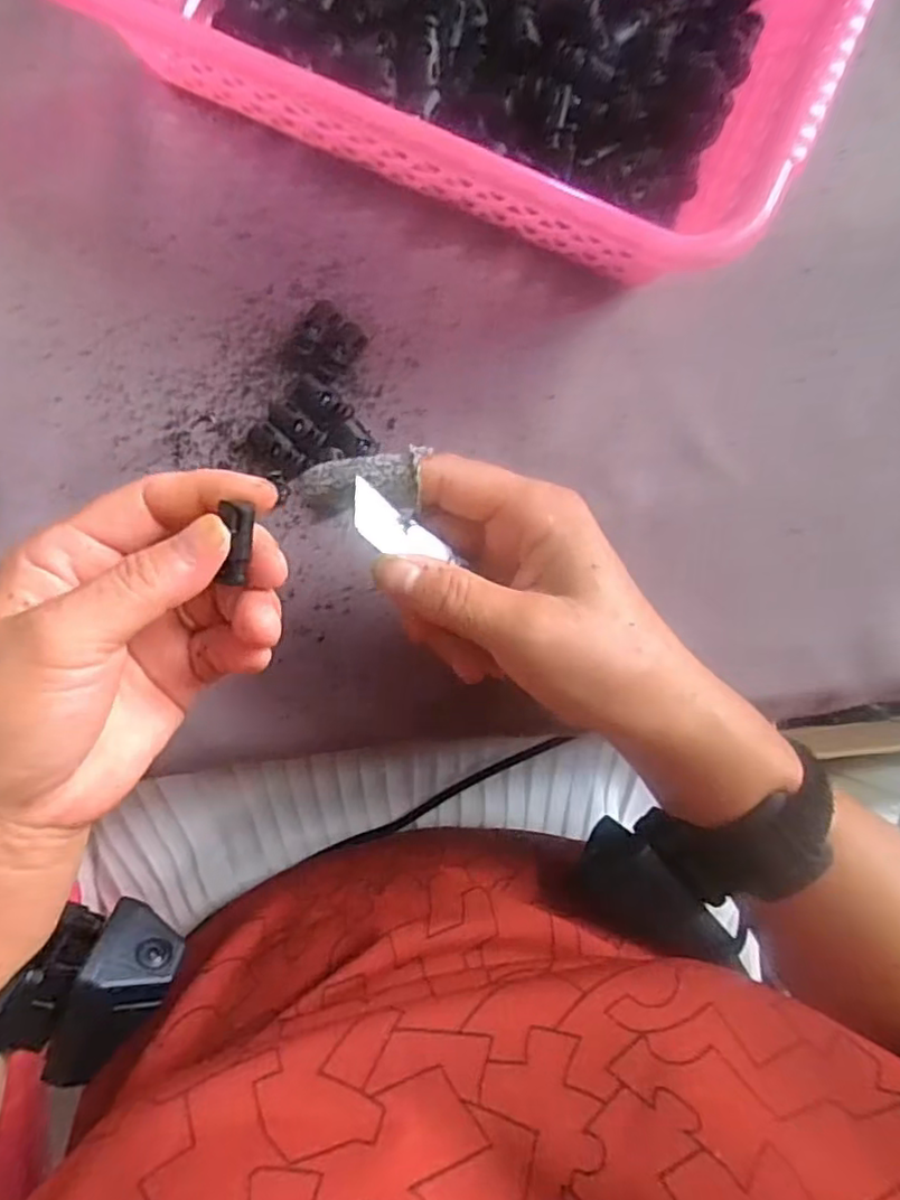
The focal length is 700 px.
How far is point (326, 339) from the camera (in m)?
0.319
